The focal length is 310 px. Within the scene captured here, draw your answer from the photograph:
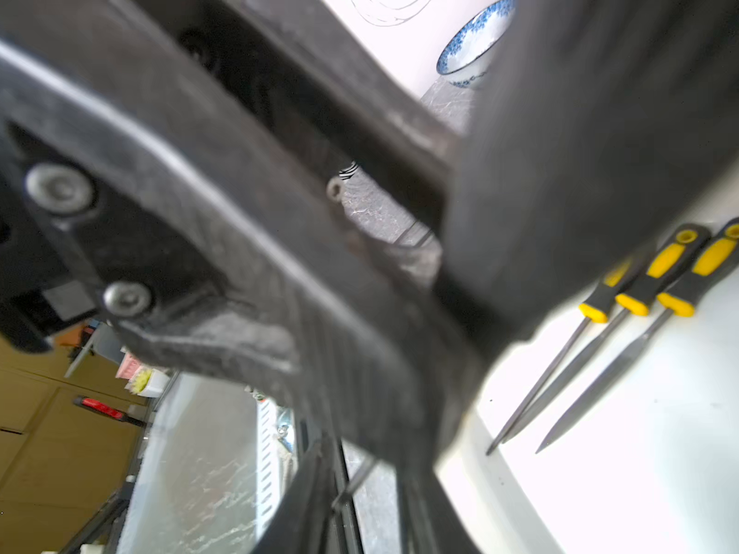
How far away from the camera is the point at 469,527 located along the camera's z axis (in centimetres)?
19.3

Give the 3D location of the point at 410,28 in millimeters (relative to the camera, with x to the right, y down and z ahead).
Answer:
(77, -431, 575)

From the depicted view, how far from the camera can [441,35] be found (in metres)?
0.593

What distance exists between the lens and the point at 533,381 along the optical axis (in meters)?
0.220

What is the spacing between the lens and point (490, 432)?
22.2 cm

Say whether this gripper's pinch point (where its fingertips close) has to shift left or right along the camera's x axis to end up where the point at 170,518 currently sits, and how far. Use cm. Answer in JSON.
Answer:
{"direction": "left", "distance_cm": 29.1}

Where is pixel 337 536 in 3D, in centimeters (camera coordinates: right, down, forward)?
(-2.6, 20.2, 25.8)

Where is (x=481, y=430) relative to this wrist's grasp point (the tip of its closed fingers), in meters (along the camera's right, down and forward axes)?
(0.082, 0.053, 0.131)

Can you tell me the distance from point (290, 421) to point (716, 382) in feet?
1.189

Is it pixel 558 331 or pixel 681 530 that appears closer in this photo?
pixel 681 530

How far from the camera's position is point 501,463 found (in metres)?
0.209

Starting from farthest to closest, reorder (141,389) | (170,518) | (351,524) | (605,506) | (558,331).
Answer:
(141,389)
(170,518)
(351,524)
(558,331)
(605,506)

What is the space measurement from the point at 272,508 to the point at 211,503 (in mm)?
139

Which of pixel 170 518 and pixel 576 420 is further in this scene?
pixel 170 518

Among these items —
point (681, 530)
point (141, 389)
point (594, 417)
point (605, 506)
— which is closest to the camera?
point (681, 530)

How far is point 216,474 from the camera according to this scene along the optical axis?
423mm

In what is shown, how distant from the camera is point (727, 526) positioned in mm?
140

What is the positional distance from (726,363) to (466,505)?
161 mm

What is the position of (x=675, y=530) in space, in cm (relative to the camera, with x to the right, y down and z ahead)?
(14.5, 11.2, 14.9)

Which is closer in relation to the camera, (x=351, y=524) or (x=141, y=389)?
(x=351, y=524)

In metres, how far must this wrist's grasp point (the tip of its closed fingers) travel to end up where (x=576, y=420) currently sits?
0.166

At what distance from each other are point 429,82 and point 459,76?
23.9 centimetres

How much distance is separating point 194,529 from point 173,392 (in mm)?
376

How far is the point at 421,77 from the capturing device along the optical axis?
24.46 inches

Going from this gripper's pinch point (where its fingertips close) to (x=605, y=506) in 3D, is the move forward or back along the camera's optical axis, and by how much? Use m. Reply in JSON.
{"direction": "forward", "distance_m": 0.073}

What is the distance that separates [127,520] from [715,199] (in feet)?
2.810

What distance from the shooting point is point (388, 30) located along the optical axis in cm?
56.9
